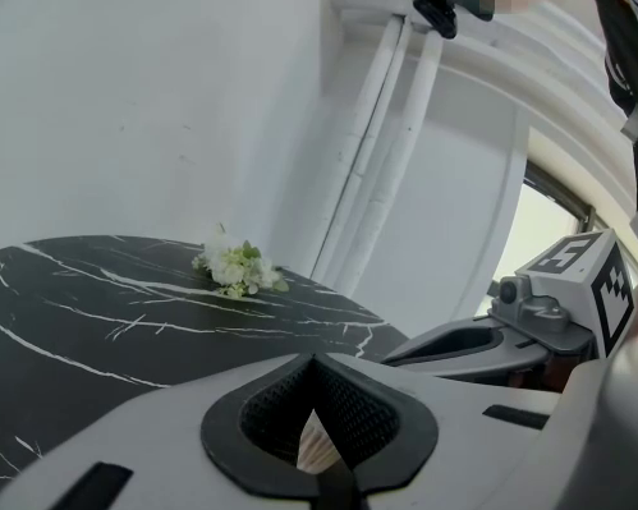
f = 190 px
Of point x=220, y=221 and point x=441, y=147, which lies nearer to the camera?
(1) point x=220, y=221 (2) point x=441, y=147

(1) point x=220, y=221

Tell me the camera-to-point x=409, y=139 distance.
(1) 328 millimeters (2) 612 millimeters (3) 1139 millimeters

(2) 612 millimeters

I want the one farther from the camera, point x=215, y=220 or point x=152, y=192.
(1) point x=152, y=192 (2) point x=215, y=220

(2) point x=215, y=220

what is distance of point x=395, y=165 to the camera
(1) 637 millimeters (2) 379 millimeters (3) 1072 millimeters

(1) 637 millimeters

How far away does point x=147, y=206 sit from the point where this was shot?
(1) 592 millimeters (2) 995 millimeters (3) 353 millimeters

(3) 353 millimeters

